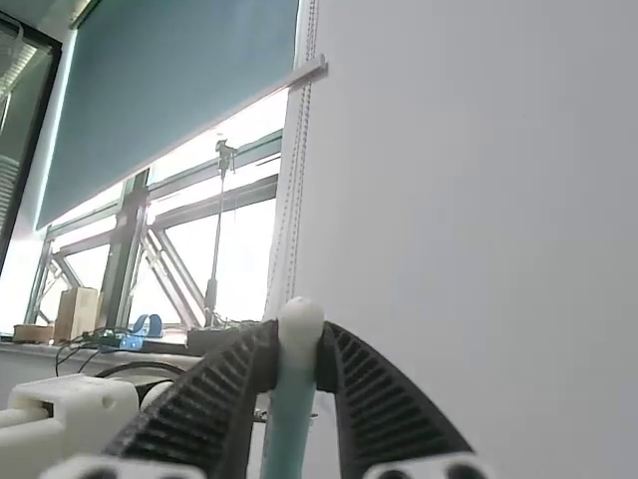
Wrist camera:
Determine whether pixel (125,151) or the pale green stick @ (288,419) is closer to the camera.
the pale green stick @ (288,419)
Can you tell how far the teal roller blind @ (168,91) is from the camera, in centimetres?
approximately 125.4 cm
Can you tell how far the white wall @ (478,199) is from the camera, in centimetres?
approximately 55.4 cm
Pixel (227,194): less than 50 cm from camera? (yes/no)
no
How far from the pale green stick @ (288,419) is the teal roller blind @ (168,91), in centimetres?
approximately 129.4 cm
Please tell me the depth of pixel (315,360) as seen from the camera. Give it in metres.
approximately 0.123 m
